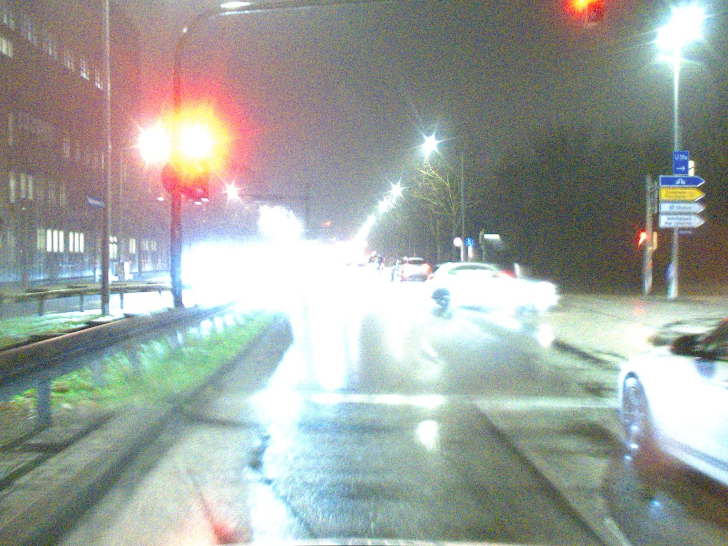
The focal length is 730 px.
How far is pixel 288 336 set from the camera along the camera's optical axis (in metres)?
15.9

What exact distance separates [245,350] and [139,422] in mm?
5553

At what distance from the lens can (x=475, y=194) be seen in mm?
59144

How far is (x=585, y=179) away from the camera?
192ft

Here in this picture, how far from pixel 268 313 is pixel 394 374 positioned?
8.59 meters

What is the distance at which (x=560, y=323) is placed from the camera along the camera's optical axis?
62.6ft

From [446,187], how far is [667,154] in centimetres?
3240

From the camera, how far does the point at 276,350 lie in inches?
514

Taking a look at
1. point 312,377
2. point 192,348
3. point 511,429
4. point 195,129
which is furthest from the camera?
point 195,129

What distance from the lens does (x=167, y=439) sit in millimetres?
6410

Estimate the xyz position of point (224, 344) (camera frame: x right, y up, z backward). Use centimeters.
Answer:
(-230, -113, -1208)

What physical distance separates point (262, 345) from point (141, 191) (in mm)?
50264

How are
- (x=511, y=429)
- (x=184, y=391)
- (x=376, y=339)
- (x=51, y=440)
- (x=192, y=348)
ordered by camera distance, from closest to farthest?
(x=51, y=440) → (x=511, y=429) → (x=184, y=391) → (x=192, y=348) → (x=376, y=339)

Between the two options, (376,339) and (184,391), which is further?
(376,339)

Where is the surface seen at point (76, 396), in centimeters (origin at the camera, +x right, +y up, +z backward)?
(-281, -115, -714)

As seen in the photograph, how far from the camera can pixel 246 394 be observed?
8672 mm

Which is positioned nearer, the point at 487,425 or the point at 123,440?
the point at 123,440

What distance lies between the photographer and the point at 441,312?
24064mm

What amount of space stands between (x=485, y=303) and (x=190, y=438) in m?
17.9

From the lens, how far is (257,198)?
48637mm

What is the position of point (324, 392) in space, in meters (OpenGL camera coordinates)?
(-0.48, -1.39, -8.97)

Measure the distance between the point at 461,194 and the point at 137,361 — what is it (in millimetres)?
54125

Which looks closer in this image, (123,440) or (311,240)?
(123,440)
